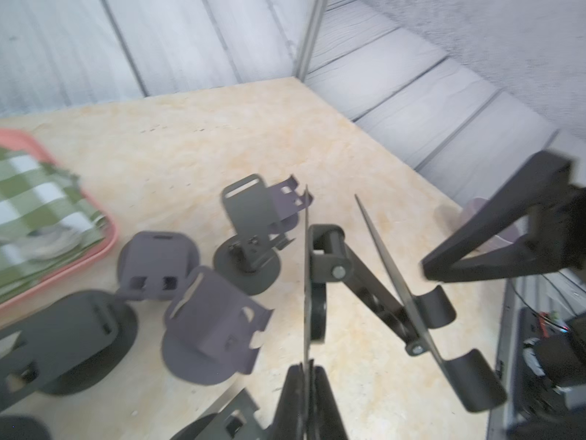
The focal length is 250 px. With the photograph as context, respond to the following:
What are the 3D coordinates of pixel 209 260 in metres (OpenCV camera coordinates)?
(-0.102, 0.048, 0.302)

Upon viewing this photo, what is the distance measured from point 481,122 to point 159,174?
25.36 inches

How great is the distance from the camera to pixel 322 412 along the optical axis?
0.07 m

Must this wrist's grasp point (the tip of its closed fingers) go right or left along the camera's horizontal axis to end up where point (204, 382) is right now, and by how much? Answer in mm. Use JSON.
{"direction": "left", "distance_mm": 85}

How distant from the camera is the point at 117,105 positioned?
42.3 cm

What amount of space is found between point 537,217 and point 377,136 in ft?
2.03

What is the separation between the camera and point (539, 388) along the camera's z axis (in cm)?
32.3

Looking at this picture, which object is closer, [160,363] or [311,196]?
[160,363]

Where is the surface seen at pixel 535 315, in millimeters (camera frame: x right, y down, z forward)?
(417, 153, 404)

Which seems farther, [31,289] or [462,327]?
[462,327]

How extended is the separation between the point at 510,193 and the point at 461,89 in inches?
22.02

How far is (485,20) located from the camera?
1.582ft

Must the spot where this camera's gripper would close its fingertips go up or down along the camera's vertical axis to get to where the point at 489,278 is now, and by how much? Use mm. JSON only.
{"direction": "up", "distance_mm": 25}

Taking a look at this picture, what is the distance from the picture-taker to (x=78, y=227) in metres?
0.26

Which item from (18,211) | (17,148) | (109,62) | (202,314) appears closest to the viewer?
(202,314)

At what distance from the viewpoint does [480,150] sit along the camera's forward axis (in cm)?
55.5

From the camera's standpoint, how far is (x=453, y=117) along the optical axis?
565 millimetres

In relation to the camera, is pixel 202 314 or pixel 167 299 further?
pixel 167 299

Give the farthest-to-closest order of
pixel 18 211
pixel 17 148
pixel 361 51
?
pixel 361 51 > pixel 17 148 > pixel 18 211

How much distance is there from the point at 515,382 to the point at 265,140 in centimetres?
53.9

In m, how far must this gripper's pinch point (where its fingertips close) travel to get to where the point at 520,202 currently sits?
0.12

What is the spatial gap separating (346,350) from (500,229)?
0.23 m

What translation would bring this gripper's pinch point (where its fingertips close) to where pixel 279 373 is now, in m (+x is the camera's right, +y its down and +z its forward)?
(-0.016, 0.094, 0.156)

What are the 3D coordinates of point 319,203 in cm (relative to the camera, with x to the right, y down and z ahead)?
(4.7, -2.5, 43.3)

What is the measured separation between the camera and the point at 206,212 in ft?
1.14

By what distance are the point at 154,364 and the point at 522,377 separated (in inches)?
18.47

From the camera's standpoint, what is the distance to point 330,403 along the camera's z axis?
0.224ft
